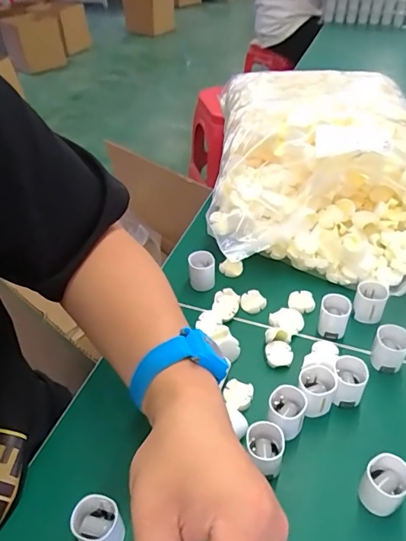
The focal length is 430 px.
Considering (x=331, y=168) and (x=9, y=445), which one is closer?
(x=9, y=445)

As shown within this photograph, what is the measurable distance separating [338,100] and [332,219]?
6.40 inches

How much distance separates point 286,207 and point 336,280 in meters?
0.101

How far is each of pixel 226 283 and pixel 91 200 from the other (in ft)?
0.684

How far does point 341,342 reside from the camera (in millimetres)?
436

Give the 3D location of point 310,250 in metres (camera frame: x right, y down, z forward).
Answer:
(0.122, -0.023, 0.492)

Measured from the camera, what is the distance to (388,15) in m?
1.327

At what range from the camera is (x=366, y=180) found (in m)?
0.502

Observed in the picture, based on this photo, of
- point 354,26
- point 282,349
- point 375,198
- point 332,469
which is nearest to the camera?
point 332,469

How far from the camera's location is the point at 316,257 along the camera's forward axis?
49.1 cm

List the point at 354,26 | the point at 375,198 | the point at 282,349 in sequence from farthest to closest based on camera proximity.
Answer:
1. the point at 354,26
2. the point at 375,198
3. the point at 282,349

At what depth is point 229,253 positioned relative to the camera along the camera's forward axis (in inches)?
17.41

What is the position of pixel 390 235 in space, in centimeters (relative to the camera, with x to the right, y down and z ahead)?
(22.4, -4.2, 51.9)

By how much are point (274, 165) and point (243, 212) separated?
0.224 feet

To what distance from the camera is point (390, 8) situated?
135.6 cm

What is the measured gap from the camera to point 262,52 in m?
2.059

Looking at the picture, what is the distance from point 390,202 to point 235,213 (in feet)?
0.633

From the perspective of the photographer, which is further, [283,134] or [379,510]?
[283,134]

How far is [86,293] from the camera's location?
35.3cm

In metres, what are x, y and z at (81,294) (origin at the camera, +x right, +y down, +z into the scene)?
(-0.099, 0.020, 0.355)

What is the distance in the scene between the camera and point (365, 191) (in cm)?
53.7

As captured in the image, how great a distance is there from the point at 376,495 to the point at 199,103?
4.934 ft

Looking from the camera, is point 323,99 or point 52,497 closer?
point 52,497
